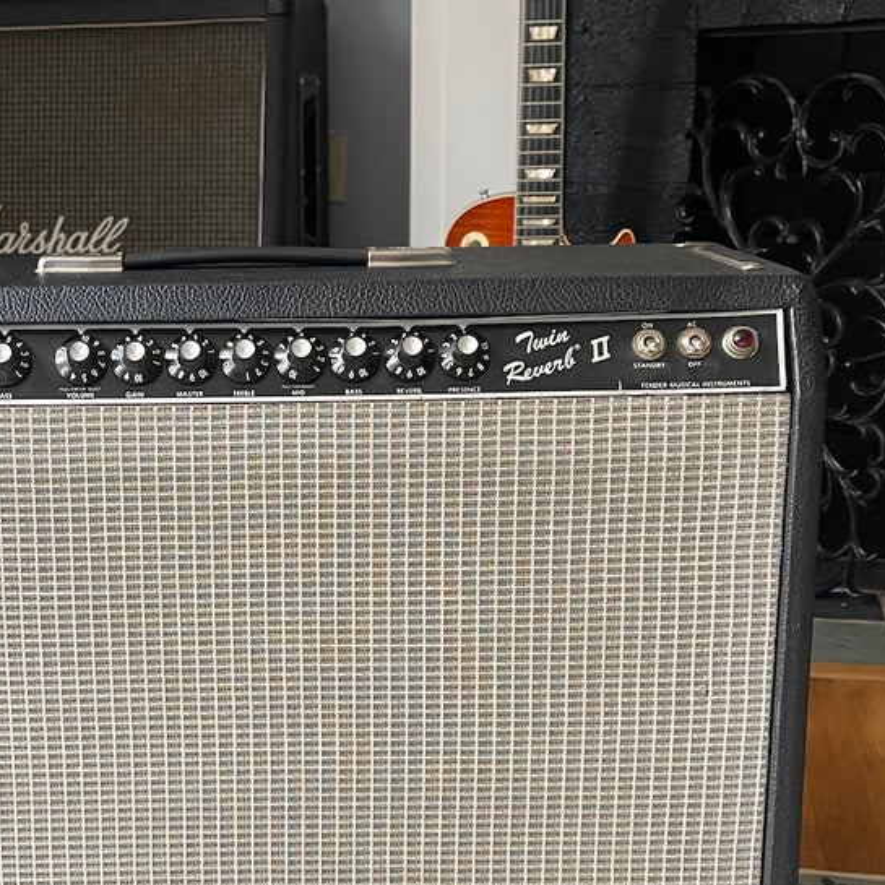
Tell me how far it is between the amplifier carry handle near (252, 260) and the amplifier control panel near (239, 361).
About 0.3 feet

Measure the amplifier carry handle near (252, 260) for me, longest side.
About 0.8 feet

